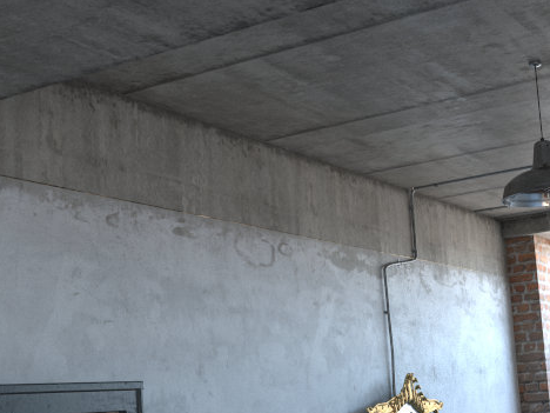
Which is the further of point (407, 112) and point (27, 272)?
point (407, 112)

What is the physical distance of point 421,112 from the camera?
21.4ft

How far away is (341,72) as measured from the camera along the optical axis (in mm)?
5667

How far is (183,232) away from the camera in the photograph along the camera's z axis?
19.9 ft

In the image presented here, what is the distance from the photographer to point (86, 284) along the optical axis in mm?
5319

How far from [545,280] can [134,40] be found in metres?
7.75

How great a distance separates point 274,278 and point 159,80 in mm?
1737

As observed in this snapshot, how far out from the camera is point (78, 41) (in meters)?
3.68

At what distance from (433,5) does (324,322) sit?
9.95 feet

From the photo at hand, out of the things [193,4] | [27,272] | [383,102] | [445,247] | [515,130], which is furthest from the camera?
[445,247]

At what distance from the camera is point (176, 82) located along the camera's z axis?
5.68 m

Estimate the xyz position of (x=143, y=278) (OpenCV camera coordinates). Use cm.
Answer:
(-71, 39, 570)

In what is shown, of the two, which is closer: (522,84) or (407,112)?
(522,84)

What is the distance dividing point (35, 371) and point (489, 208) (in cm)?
598

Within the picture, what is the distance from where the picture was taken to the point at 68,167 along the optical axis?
5.36 meters

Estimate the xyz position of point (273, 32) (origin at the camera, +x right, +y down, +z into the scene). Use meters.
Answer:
(0.00, -0.82, 5.03)

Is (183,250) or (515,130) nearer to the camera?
(183,250)

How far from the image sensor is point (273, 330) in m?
6.69

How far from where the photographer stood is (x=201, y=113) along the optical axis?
6271 millimetres

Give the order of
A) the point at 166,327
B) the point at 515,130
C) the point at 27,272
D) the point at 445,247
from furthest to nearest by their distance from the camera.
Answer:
1. the point at 445,247
2. the point at 515,130
3. the point at 166,327
4. the point at 27,272

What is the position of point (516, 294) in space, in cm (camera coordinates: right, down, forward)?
(246, 90, 1048)

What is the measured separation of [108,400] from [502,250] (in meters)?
6.79

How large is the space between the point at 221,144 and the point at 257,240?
66 cm
